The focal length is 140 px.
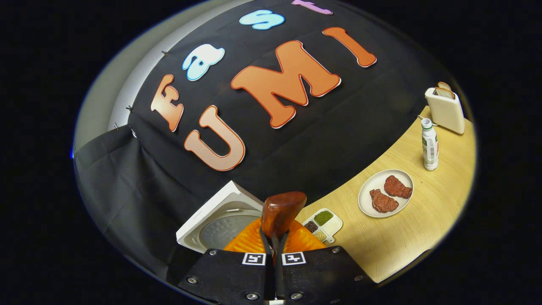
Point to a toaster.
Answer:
(446, 111)

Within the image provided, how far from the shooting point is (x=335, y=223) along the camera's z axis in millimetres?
396

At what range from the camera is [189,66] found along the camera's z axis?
43.6cm

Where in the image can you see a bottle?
[430, 145]

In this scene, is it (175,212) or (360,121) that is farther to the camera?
(175,212)

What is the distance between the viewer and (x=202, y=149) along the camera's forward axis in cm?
62.9

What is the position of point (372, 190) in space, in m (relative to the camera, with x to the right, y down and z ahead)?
(0.365, 0.143, 0.380)

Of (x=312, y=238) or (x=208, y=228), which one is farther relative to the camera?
(x=208, y=228)

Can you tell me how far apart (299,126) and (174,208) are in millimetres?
844

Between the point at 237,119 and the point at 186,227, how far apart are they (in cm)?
48.3

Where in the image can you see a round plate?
(369, 190)

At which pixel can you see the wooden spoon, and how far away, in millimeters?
[281, 212], 86 millimeters

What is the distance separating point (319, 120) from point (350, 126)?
144mm

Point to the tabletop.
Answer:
[406, 241]

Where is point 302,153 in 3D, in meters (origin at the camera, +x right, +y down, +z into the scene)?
(0.130, -0.009, 0.578)

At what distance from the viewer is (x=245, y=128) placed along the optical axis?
55.3cm

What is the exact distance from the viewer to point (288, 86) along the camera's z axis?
1.495 ft

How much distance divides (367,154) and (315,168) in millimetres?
278

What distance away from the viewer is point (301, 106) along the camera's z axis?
0.488 metres

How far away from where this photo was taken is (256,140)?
57.4 centimetres

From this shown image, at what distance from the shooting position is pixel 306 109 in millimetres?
491

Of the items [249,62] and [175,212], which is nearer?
[249,62]
